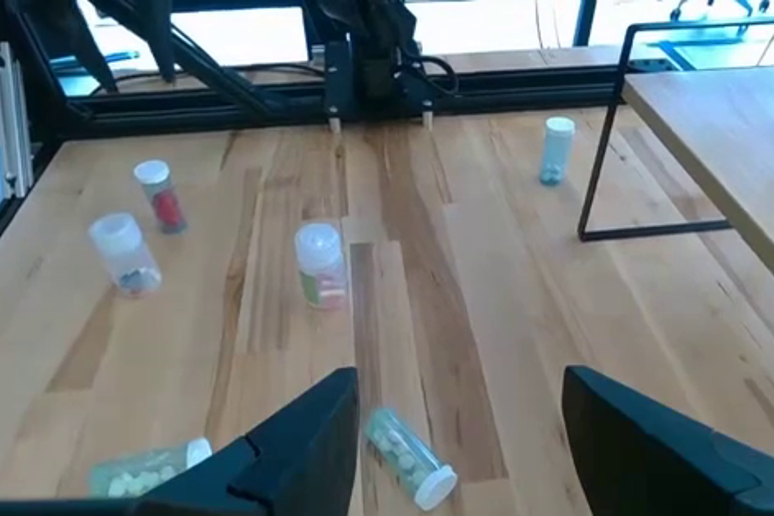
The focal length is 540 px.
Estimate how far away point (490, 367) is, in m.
0.376
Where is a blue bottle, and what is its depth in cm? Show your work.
Pixel: (557, 148)
Endpoints: (553, 184), (561, 117)
Apparent size = √((561 − 553)² + (184 − 117)²) = 67 px
Physical size ≈ 6.3 cm
Distance from the camera = focal length × physical size ÷ apparent size = 540 × 6.3 ÷ 67 = 50.8 cm
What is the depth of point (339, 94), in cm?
59.7
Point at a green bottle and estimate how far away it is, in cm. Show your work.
Pixel: (410, 456)
Endpoints: (369, 421), (444, 497)
Apparent size = √((444 − 369)² + (497 − 421)²) = 107 px
Physical size ≈ 6.5 cm
Distance from the camera = focal length × physical size ÷ apparent size = 540 × 6.5 ÷ 107 = 32.8 cm
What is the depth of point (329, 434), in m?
0.080
